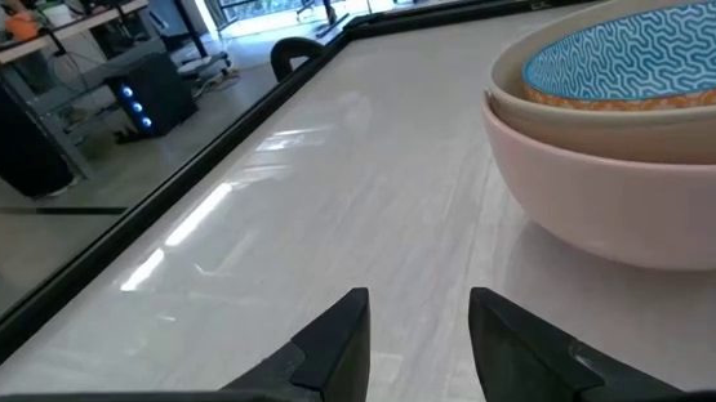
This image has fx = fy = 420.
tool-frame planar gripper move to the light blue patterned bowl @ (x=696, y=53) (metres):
0.16 to the right, then 0.07 up
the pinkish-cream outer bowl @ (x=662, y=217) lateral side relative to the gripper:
right
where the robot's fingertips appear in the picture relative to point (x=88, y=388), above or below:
above
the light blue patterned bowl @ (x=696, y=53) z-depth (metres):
0.22
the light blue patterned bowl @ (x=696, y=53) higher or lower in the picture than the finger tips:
higher
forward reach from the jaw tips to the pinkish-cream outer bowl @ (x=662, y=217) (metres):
0.04
